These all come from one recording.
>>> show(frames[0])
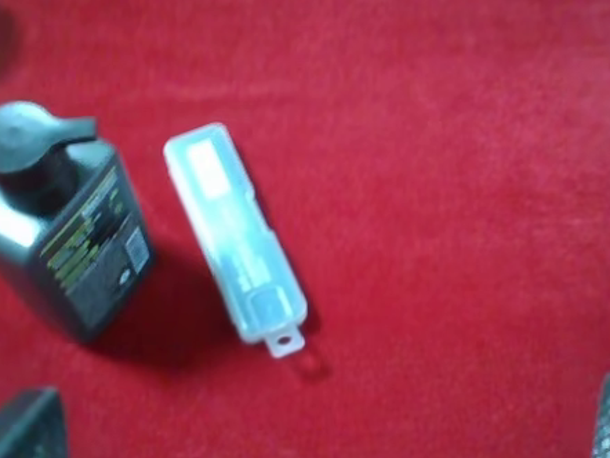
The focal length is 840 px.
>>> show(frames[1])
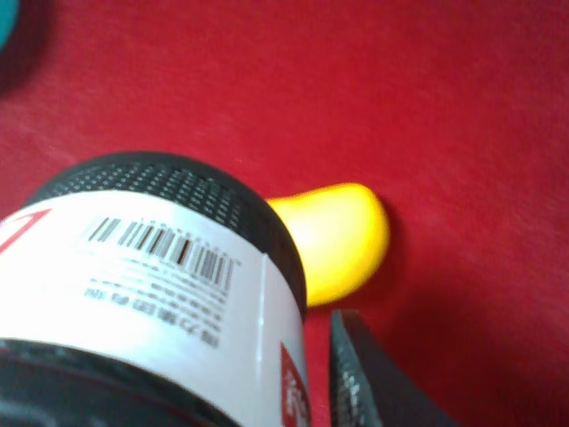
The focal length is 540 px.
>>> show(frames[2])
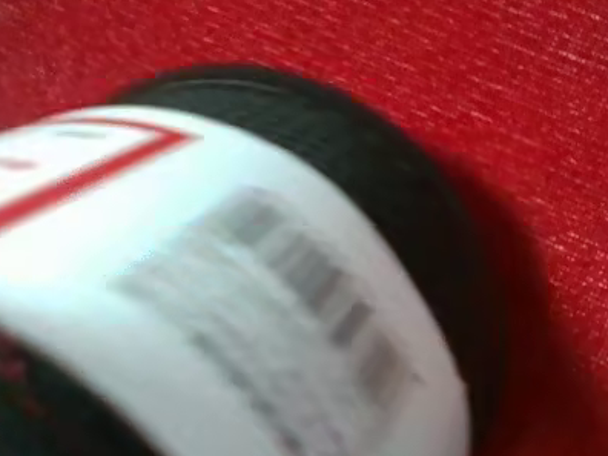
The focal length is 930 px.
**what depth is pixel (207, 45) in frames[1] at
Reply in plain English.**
Looks like 0.326 metres.

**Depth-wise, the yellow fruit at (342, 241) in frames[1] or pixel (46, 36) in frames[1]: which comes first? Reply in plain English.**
Closer: the yellow fruit at (342, 241) in frames[1]

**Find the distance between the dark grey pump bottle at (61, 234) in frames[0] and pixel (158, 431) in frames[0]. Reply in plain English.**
Looks like 0.115 metres.

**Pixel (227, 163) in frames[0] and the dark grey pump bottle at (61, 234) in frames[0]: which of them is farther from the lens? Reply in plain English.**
Pixel (227, 163) in frames[0] is deeper.

